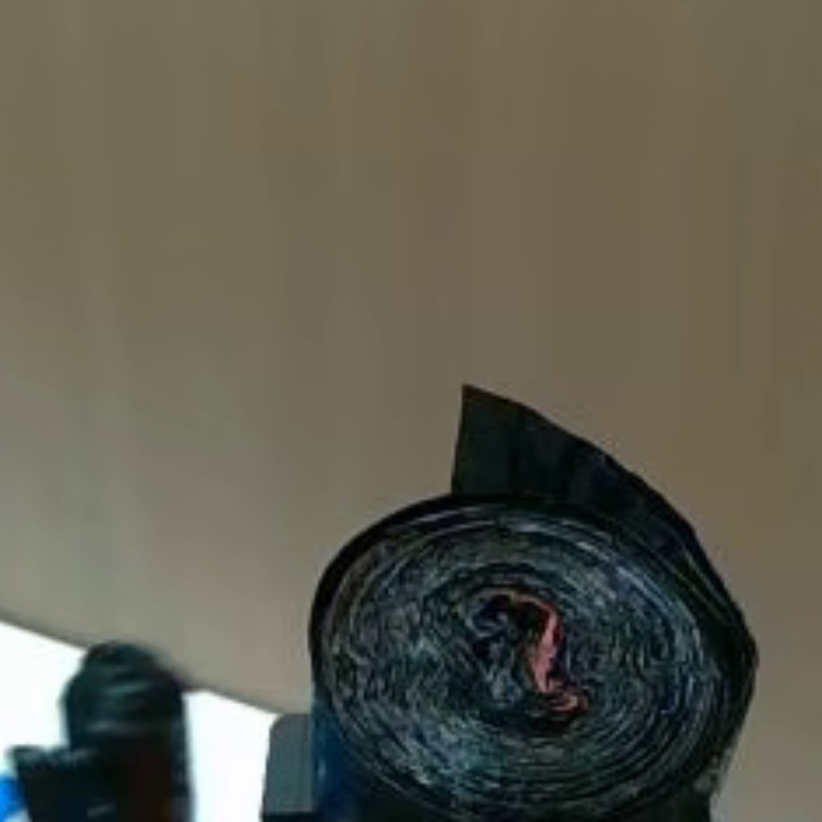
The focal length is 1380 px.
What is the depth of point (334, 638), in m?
0.128
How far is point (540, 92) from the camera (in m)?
0.488
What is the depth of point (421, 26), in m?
0.500
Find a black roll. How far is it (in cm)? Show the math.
Position in the image: (533, 652)
Edge pixels: (318, 680), (709, 810)
Apparent size = √((709 - 318)² + (810 - 680)²) = 412 px
Actual size ≈ 3.7 cm
Depth = focal length × actual size / apparent size = 1380 × 3.7 / 412 = 12.4 cm
